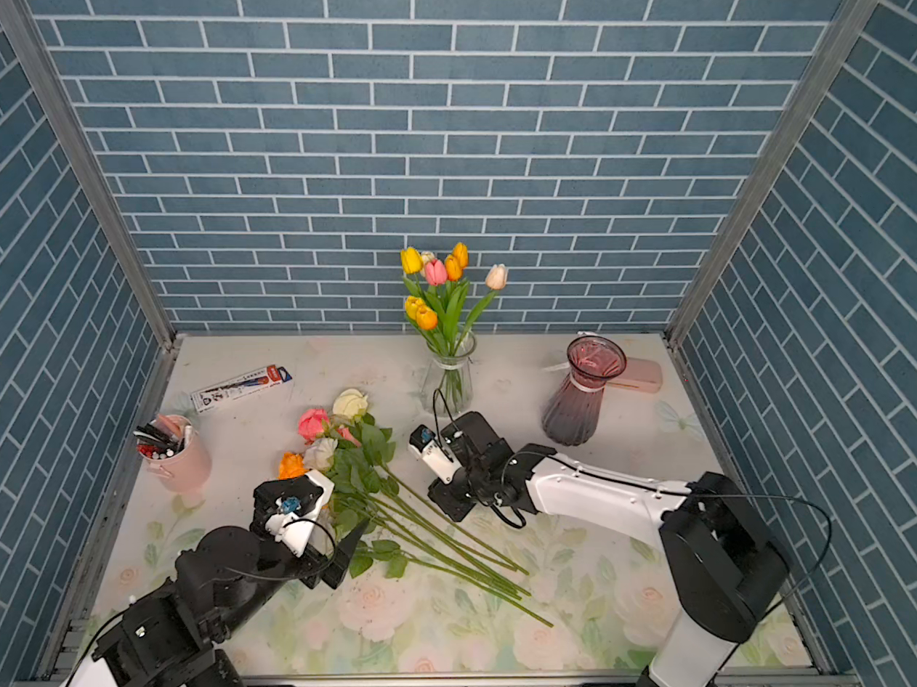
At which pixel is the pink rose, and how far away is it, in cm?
(310, 424), 100.1 cm
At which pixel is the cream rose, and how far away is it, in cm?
(349, 401), 106.0 cm
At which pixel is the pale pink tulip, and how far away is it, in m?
(496, 279), 0.935 m
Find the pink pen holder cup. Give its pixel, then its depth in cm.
(178, 452), 89.5 cm
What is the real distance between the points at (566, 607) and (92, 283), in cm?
100.3
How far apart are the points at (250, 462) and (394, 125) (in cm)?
65.8
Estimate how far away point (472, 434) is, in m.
0.715
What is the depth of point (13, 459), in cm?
77.7
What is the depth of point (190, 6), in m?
0.771
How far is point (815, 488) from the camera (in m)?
0.856
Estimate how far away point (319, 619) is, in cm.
83.7
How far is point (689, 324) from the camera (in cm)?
123.0
